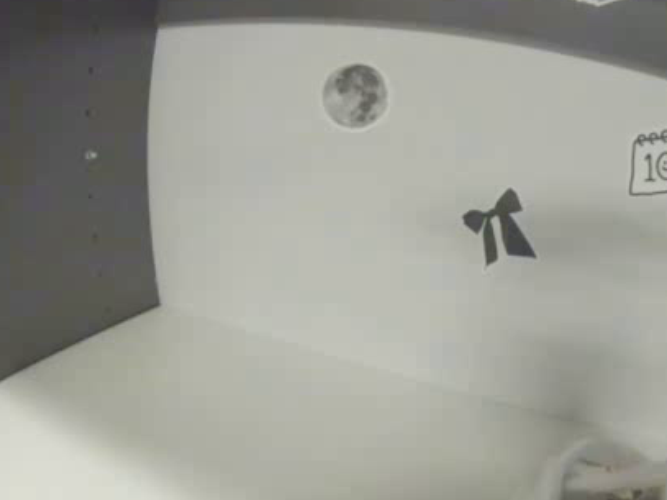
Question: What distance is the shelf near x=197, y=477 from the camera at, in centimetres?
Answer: Estimated at 22.6 centimetres.

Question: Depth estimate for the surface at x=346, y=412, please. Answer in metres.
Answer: Maybe 0.296 metres.

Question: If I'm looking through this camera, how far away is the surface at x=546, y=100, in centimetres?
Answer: 23.7 centimetres, roughly.

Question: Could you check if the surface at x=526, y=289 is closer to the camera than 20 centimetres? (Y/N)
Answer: N

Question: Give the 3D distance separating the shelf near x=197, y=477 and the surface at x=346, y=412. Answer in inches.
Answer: I'd say 4.1 inches.

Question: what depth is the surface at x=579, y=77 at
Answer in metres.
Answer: I'd say 0.226 metres.

